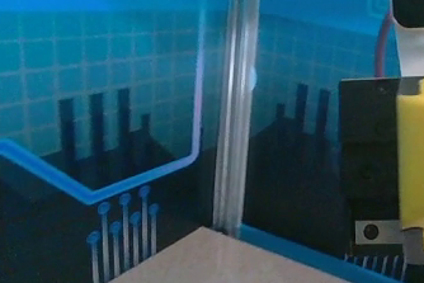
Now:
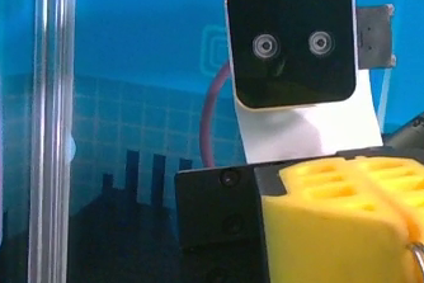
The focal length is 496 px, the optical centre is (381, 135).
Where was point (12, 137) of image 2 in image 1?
[209, 65]
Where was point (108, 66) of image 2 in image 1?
[287, 5]
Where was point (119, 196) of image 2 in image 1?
[289, 124]
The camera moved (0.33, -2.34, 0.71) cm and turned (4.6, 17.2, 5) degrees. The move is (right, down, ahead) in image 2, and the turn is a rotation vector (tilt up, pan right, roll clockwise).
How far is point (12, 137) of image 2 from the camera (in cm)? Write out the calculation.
In image 1: (209, 65)
Lens distortion: too large to triangulate
Estimated depth ≈ 69.9 cm
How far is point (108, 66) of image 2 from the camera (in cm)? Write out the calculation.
In image 1: (287, 5)
Lens distortion: small
Without the rotation = (287, 5) rotated by (-4.6, -17.2, -5) degrees = (111, 51)
Disparity in y = 51 - 66 = -15 px
Pixels from centre = 51 - 135 = -84 px
Depth = (focal length × move down - pixels from centre × move ahead) / disparity = (496 × (-2.34) - (-84) × 0.71) / (-15) = (-1160.64 - (-59.64)) / (-15) = -1101 / (-15) = 73.4 cm
